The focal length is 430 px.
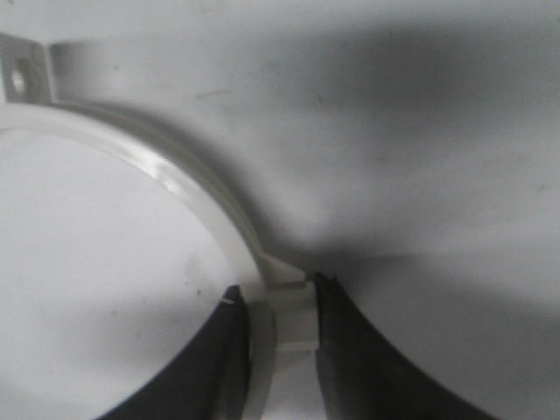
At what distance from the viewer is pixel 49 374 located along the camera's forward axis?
0.467 ft

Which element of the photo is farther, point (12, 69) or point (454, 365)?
point (454, 365)

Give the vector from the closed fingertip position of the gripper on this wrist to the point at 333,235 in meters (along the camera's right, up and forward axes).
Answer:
(0.014, 0.021, 0.011)

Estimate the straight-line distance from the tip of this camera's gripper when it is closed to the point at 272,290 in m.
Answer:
0.012

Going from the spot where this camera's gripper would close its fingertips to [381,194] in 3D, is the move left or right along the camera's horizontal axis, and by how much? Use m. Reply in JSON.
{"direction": "right", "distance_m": 0.027}

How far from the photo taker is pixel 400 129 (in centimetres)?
12.1

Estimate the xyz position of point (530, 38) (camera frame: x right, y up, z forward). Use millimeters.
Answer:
(66, 42, 114)

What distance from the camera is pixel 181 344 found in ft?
0.450

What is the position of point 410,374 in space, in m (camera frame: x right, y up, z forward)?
(0.022, -0.029, 0.072)

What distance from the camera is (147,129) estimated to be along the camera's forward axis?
11.3cm

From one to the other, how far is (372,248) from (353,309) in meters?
0.035

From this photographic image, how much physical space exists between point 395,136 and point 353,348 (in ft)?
0.207

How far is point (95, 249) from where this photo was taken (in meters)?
0.134

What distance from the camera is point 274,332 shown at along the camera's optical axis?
10.6 cm

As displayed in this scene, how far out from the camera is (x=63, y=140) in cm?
12.8

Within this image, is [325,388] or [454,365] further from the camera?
[454,365]

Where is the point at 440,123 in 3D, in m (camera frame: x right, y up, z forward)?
(0.045, 0.021, 0.119)

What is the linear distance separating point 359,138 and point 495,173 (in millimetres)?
39

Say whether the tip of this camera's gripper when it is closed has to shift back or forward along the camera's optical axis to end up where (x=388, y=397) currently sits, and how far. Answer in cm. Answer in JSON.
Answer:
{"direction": "back", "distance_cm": 5.1}

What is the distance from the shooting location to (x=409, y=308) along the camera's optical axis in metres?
0.130

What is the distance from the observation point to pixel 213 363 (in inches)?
3.05

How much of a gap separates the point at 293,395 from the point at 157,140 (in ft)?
0.295

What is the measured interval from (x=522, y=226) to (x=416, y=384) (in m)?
0.075
